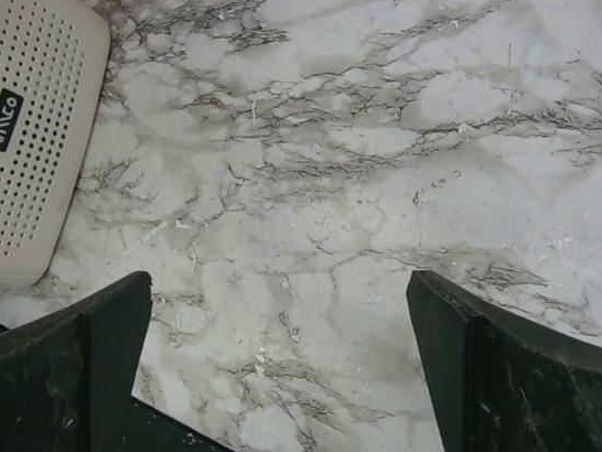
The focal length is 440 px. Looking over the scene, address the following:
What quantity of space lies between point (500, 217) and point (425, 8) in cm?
19.1

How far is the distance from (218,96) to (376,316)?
10.52 inches

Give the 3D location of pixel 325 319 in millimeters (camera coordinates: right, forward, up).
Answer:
(20, 362, -77)

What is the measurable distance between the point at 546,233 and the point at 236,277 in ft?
0.839

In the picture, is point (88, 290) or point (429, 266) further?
point (88, 290)

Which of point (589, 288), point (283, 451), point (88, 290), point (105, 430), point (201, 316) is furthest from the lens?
point (88, 290)

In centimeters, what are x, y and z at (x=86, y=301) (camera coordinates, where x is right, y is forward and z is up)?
(-5.5, 11.1, -1.9)

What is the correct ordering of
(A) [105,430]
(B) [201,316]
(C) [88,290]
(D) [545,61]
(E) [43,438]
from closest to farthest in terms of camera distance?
(E) [43,438] < (A) [105,430] < (D) [545,61] < (B) [201,316] < (C) [88,290]

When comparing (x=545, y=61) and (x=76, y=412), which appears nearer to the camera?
(x=76, y=412)

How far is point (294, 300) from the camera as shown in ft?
1.230

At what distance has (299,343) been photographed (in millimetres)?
368

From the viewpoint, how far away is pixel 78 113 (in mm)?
481

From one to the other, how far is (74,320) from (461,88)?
33.4cm

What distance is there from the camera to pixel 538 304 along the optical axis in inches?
11.92

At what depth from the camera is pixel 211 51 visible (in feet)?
1.489

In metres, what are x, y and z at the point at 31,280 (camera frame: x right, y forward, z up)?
(-0.308, 0.490, -0.062)

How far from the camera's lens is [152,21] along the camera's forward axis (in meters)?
0.495

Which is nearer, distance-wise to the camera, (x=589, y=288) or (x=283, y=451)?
(x=589, y=288)

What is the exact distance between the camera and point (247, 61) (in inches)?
17.04

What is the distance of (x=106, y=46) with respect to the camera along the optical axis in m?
0.502

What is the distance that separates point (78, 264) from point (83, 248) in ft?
0.059

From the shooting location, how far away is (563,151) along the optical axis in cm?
31.0

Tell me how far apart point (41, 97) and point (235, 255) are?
0.259m
